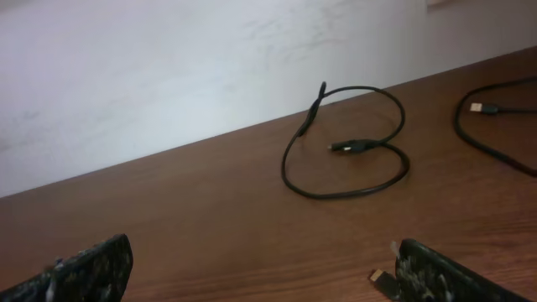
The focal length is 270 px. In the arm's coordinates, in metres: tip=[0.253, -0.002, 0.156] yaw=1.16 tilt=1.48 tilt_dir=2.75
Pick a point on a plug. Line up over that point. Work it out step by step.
Plug: pixel (382, 281)
Spot straight below the gripper: below the picture
Offset right in the picture ≈ 0.056 m
Offset up in the picture ≈ 0.089 m
Picture right, in the arm's axes = (cos(yaw), sin(yaw)) = (cos(1.16), sin(1.16)) = (0.399, 0.917)
Picture up, in the arm's axes = (-sin(yaw), cos(yaw)) = (-0.917, 0.399)
Move = offset right × picture right + offset up × picture up = 0.056 × (0.399, 0.917) + 0.089 × (-0.917, 0.399) = (-0.059, 0.087) m
Goal = tip + move = (0.253, -0.002) + (-0.059, 0.087) = (0.194, 0.085) m
Length of the move = √((-0.059)² + 0.087²) = 0.105 m
Lined up already (within 0.02 m)? 0.105 ≥ 0.02, so no
